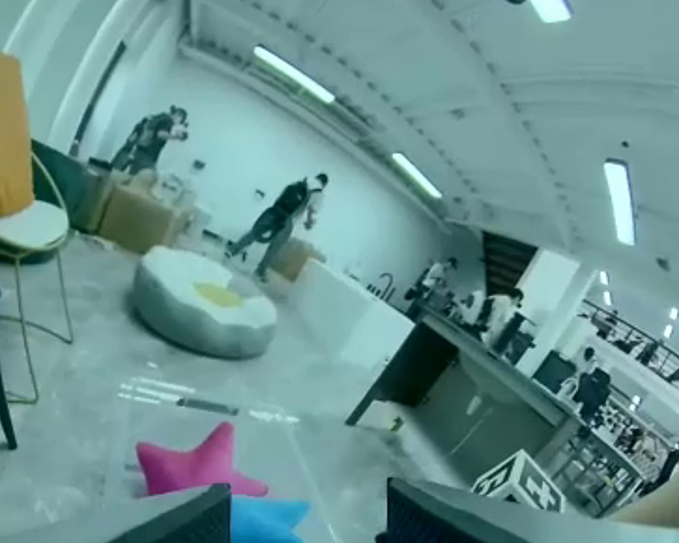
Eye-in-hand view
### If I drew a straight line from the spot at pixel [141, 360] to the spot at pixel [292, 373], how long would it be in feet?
2.9 ft

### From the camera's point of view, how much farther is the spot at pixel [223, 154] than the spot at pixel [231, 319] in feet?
9.4 ft

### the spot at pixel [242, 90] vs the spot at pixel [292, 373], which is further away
the spot at pixel [242, 90]

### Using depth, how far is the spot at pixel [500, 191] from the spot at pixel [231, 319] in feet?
14.3 ft

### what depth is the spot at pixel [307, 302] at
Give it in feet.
9.4 ft

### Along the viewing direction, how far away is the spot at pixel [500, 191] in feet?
13.7 ft

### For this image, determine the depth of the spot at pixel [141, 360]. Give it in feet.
3.1 ft

